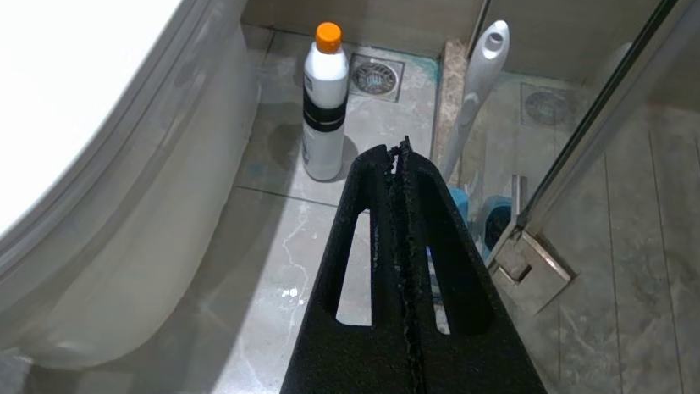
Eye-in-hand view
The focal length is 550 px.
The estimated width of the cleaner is 0.06 m.
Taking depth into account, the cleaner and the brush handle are 0.29 m apart.
